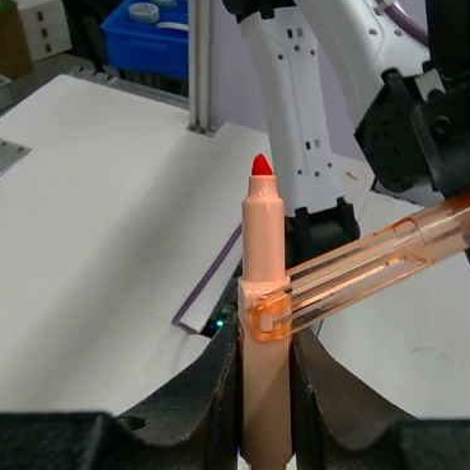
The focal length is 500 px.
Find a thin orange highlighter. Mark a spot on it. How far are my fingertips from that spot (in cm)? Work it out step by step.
Where the fingertips would meet: pixel (266, 315), depth ≈ 14.9 cm
Thin orange highlighter: pixel (330, 282), depth ≈ 12.0 cm
Forward = object depth - fingertip depth = 12.0 - 14.9 = -2.9 cm
Right of the fingertips ≈ 1.6 cm
Down from the fingertips ≈ -1.1 cm
Total distance = √(forward² + right² + down²) = √((-2.9)² + 1.6² + (-1.1)²) = 3.5 cm
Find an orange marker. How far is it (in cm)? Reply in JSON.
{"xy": [266, 445], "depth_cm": 11.5}
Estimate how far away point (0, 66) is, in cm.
226.9
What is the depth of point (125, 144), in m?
0.793
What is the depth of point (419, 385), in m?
0.560
